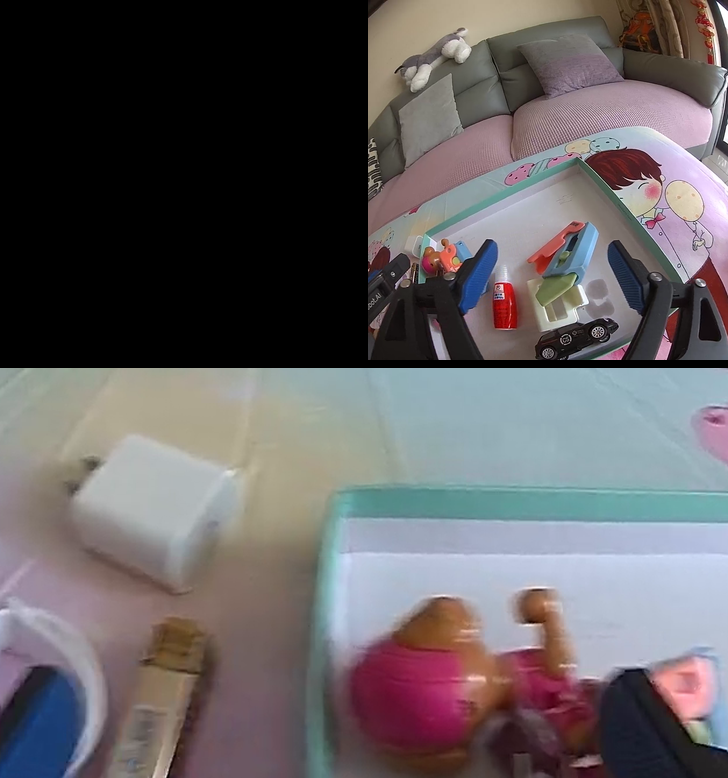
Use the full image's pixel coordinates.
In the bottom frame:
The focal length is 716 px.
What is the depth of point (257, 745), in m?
0.196
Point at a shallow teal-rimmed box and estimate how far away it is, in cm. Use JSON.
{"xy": [663, 502], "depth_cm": 22.6}
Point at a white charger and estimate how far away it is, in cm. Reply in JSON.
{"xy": [156, 524], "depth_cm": 21.9}
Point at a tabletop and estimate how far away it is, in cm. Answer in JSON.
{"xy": [219, 404], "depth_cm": 28.7}
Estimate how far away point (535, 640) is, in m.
0.217
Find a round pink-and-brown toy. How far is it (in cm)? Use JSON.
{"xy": [430, 694], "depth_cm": 16.7}
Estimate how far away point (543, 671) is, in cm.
18.2
